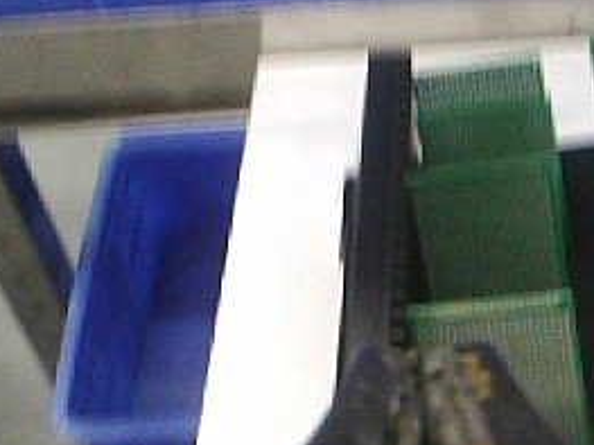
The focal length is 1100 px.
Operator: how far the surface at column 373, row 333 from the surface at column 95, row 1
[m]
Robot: 0.343 m
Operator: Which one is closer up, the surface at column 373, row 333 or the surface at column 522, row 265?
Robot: the surface at column 373, row 333
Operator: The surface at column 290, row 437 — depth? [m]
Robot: 0.478 m
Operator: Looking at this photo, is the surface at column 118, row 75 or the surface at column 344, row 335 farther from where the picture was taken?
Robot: the surface at column 118, row 75
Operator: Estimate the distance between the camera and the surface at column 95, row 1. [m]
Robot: 0.656 m
